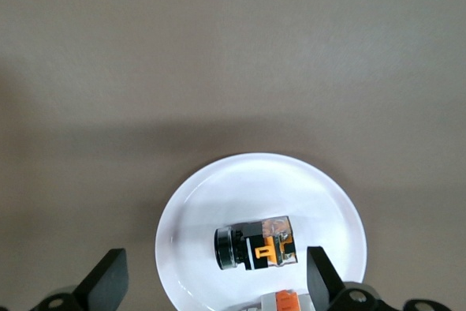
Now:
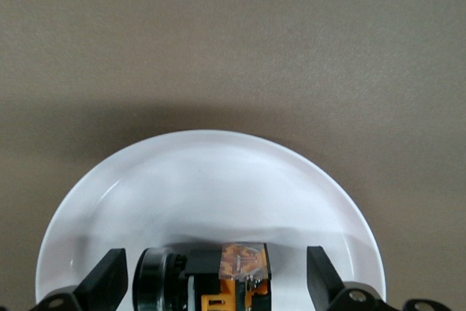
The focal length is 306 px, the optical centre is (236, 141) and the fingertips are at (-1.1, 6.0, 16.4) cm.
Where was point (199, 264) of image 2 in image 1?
[250, 231]
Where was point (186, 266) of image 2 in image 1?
[243, 233]
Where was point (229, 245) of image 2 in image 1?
[266, 220]
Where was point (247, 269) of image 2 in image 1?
[278, 230]
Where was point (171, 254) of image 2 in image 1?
[232, 230]
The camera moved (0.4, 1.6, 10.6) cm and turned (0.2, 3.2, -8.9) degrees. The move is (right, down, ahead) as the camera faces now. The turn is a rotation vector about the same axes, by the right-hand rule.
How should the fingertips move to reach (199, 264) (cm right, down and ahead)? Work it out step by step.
Same point in image 1: (250, 231)
Lens distortion: small
With the camera's turn undone = (250, 231) rotated by (-0.2, -3.2, 8.9) degrees = (219, 232)
Parallax in y = 232 - 264 = -32 px
Pixels from centre = 232 - 141 = 91 px
Depth = (focal length * move down - pixels from centre * move ahead) / parallax = (306 * 1.6 - 91 * 10.6) / (-32) = (489.6 - 964.6) / (-32) = -475 / (-32) = 14.8 cm
Right of the camera = (x - centre x) * depth / focal length = (199 - 236) * 14.8 / 306 = -1.8 cm
Down from the camera = (y - centre y) * depth / focal length = (264 - 141) * 14.8 / 306 = 5.9 cm
Offset = (right, down, depth) - fingertips = (-1.8, 5.9, 14.8) - (-1.1, 6.0, 16.4) = (-0.7, -0.1, -1.6) cm
Is that point where the fingertips would close? yes
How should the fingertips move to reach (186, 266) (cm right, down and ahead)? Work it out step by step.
Same point in image 1: (243, 233)
Lens distortion: small
With the camera's turn undone = (243, 233) rotated by (-0.2, -3.2, 8.9) degrees = (212, 233)
Parallax in y = 233 - 266 = -33 px
Pixels from centre = 233 - 141 = 92 px
Depth = (focal length * move down - pixels from centre * move ahead) / parallax = (306 * 1.6 - 92 * 10.6) / (-33) = (489.6 - 975.2) / (-33) = -485.6 / (-33) = 14.7 cm
Right of the camera = (x - centre x) * depth / focal length = (186 - 236) * 14.7 / 306 = -2.4 cm
Down from the camera = (y - centre y) * depth / focal length = (266 - 141) * 14.7 / 306 = 6.0 cm
Offset = (right, down, depth) - fingertips = (-2.4, 6.0, 14.7) - (-1.1, 6.0, 16.4) = (-1.3, 0.0, -1.7) cm
Is that point where the fingertips would close? yes
